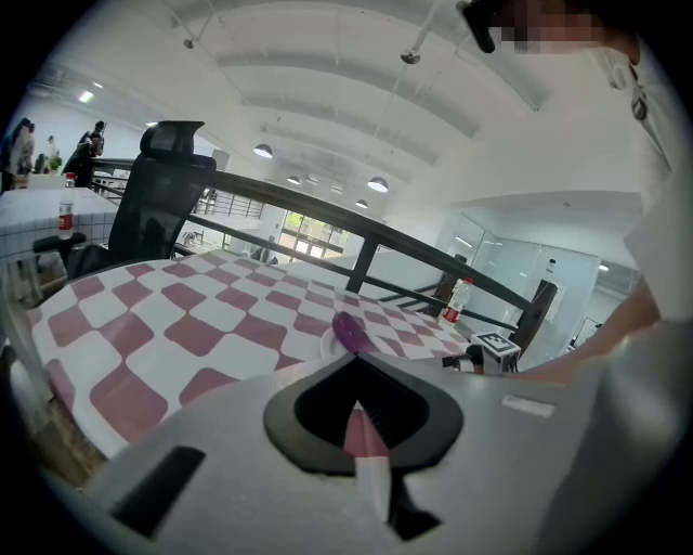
Is it pixel x=418, y=323 or pixel x=455, y=247 that's closer to the camera?
=> Pixel x=418, y=323, by the look of it.
Give me the depth of pixel x=325, y=297. I need it in centimetres.
=> Close to 51.2 cm.
checking depth order, pixel x=484, y=285 or pixel x=272, y=173 nearer the camera?
=> Pretty sure it's pixel x=484, y=285.
Distance from camera to pixel x=414, y=172: does it exceed 200 cm?
=> Yes.
What's the distance to pixel x=373, y=320 from the camera position? I need it in centimetres.
=> About 48.7 cm.
Find the real distance, not the image one, between pixel x=418, y=323 and pixel x=414, y=172. I need it in centimetres.
=> Straight line: 538.4 cm.
